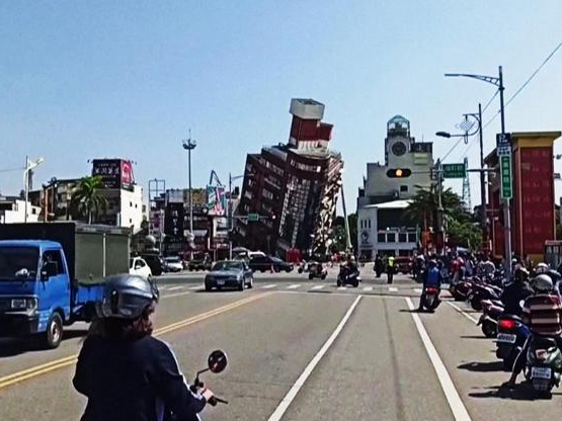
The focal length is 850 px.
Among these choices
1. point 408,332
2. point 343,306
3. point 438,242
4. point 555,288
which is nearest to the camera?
point 555,288

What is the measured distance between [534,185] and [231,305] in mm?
45252

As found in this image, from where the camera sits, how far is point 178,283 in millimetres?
50373

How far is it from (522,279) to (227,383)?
17.5 ft

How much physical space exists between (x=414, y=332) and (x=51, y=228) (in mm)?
9035

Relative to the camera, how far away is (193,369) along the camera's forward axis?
1318 cm

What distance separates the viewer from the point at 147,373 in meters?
4.08

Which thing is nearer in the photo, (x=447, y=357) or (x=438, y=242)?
(x=447, y=357)

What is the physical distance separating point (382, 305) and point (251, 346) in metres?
15.7

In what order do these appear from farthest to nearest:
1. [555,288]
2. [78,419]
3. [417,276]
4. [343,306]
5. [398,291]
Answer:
[417,276]
[398,291]
[343,306]
[555,288]
[78,419]

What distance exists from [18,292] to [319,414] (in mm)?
7640

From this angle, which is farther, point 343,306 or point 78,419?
point 343,306

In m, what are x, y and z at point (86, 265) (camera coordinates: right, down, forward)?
(-4.38, 1.24, 18.95)

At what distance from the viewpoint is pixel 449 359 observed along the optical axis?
1553 centimetres

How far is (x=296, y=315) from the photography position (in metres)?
25.8

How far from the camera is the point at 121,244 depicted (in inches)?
860

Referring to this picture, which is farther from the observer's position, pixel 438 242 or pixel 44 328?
pixel 438 242

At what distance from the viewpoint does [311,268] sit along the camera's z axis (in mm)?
62623

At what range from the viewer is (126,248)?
22.2 meters

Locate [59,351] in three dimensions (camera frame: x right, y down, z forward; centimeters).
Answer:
(-413, 263, 1563)

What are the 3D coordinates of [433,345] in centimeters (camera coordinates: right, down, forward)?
(321, 284, 1793)

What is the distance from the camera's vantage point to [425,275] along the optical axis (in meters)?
28.4

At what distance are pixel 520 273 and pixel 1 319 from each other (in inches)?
357
